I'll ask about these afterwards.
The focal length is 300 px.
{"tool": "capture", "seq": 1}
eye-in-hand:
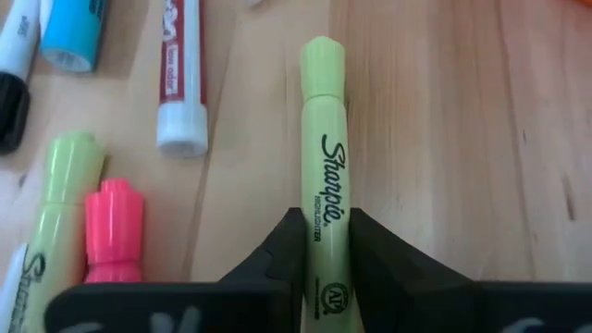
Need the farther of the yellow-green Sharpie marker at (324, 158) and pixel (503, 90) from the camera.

pixel (503, 90)

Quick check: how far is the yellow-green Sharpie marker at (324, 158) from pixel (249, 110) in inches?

1.7 inches

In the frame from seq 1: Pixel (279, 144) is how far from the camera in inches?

4.7 inches

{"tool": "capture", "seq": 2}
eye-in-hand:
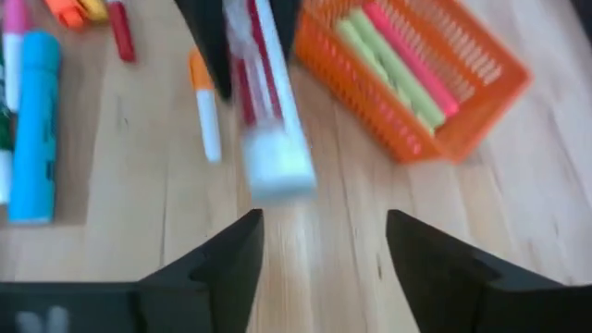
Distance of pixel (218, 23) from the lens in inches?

3.9 inches

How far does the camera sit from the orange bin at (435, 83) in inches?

9.5 inches

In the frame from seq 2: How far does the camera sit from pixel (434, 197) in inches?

9.1 inches

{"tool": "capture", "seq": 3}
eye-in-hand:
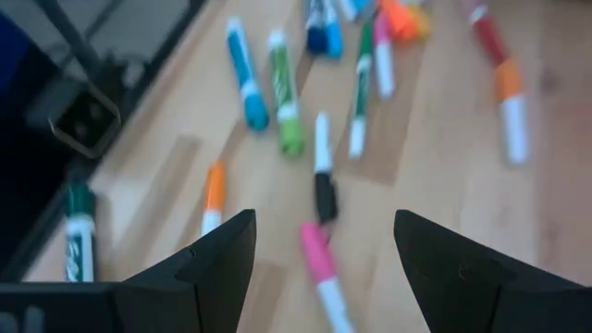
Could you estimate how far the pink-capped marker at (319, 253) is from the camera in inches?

7.4 inches

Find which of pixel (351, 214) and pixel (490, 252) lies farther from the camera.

pixel (351, 214)

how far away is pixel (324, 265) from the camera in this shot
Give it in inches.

7.3 inches

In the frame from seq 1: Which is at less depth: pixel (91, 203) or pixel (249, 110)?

pixel (91, 203)

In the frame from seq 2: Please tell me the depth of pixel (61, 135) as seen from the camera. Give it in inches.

7.2 inches

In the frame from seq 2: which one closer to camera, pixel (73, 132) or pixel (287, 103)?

pixel (287, 103)

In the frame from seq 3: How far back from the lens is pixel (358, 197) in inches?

8.1 inches

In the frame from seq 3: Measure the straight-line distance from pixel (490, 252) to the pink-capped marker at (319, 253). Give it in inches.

5.0 inches

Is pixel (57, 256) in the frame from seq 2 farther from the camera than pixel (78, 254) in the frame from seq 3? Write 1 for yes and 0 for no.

0

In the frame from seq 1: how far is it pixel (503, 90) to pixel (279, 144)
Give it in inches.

3.7 inches

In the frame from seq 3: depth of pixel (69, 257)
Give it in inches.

7.8 inches

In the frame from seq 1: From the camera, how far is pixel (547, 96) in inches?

4.7 inches

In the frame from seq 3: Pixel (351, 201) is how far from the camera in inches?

8.1 inches

